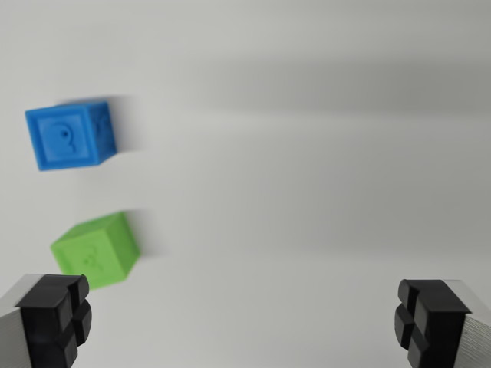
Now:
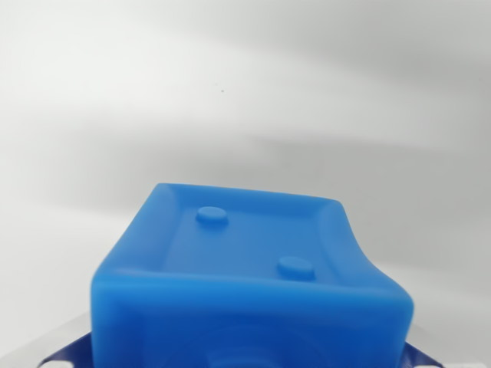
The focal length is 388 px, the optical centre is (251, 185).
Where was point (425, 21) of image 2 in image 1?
[130, 29]
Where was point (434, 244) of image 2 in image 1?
[176, 128]
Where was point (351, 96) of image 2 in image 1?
[112, 68]
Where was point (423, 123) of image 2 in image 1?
[147, 72]
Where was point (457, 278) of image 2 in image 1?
[194, 143]
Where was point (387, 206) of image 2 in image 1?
[147, 114]
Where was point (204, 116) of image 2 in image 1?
[53, 91]
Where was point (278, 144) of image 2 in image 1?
[88, 96]
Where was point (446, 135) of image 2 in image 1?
[159, 75]
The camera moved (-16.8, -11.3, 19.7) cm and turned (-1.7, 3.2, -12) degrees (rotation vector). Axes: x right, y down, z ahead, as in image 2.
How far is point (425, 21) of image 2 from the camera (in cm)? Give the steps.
Same point in image 1: (130, 29)
Lens distortion: small
Without the rotation = (130, 29) rotated by (1.7, -3.2, 12) degrees = (142, -12)
Parallax in x = 142 - 425 = -283 px
Pixels from centre = 142 - 251 = -109 px
Depth = (focal length × move right - pixels from centre × move ahead) / parallax = (388 × (-16.8) - (-109) × 19.7) / (-283) = (-6518.4 - (-2147.3)) / (-283) = -4371.1 / (-283) = 15.4 cm
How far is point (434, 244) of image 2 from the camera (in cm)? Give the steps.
Same point in image 1: (176, 128)
Lens distortion: small
Without the rotation = (176, 128) rotated by (1.7, -3.2, 12) degrees = (168, 99)
Parallax in x = 168 - 434 = -266 px
Pixels from centre = 168 - 251 = -83 px
Depth = (focal length × move right - pixels from centre × move ahead) / parallax = (388 × (-16.8) - (-83) × 19.7) / (-266) = (-6518.4 - (-1635.1)) / (-266) = -4883.3 / (-266) = 18.4 cm
